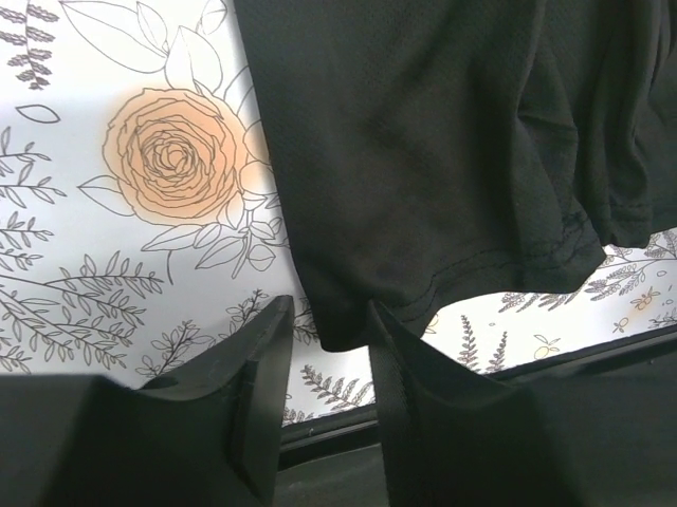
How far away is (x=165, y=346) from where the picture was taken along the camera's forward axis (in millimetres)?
143

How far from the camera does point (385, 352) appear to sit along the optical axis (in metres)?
0.104

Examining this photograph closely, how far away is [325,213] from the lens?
0.138 meters

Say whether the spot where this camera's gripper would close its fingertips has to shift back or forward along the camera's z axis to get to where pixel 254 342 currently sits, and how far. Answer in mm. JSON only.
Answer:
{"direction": "back", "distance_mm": 50}

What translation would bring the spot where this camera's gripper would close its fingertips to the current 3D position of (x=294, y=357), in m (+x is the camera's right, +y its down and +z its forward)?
(-0.012, 0.021, 0.012)

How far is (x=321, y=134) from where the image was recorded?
12.8cm

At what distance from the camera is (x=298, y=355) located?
162 millimetres

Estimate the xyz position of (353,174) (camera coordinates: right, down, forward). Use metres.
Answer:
(0.008, -0.027, 0.136)

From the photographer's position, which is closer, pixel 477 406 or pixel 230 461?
pixel 477 406

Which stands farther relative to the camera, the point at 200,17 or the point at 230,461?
the point at 200,17

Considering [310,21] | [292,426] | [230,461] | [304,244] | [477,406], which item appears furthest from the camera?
[292,426]

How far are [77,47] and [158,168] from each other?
35 millimetres

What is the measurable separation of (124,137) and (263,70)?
44 mm

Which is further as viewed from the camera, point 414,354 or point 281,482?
point 281,482

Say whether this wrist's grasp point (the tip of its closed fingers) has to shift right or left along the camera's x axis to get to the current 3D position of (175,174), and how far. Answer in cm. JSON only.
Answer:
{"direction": "left", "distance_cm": 4.5}

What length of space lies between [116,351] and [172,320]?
0.069 ft

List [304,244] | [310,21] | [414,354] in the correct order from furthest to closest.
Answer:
[304,244], [310,21], [414,354]

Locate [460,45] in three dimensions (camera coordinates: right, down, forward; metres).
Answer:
(0.041, -0.066, 0.128)

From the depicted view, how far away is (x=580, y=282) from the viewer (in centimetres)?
15.1

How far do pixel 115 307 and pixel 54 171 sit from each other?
0.045 m

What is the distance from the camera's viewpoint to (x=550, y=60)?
0.437 feet

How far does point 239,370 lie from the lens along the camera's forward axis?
82 millimetres

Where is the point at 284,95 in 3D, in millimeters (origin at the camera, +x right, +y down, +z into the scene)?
(-13, -47, 121)

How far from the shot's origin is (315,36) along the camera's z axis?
11.7 centimetres

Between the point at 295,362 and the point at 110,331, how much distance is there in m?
0.067

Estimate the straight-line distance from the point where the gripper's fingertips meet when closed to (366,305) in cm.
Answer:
1.5
